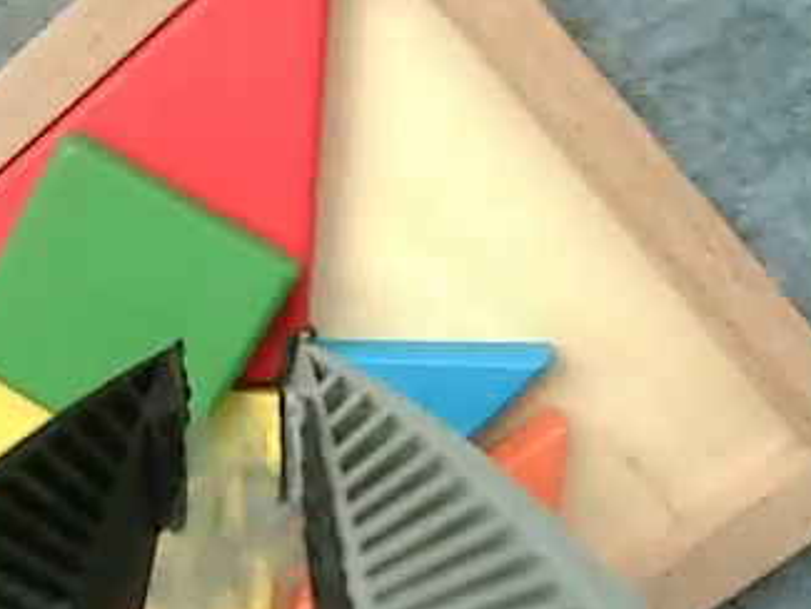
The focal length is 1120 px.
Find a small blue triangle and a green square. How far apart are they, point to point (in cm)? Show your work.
Small blue triangle: at (460, 380), depth ~ 15.4 cm
Green square: at (111, 268), depth ~ 15.1 cm
Gap in the image plane ~ 5.0 cm
Depth gap = 15.4 - 15.1 = 0.3 cm
Distance = sqrt(gap in the image plane**2 + depth gap**2) = sqrt(5.0**2 + 0.3**2) = 5.0 cm
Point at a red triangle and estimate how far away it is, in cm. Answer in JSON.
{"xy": [210, 103], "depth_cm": 15.2}
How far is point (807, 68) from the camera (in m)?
0.15
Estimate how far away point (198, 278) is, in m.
0.15
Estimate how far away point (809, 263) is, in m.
0.16
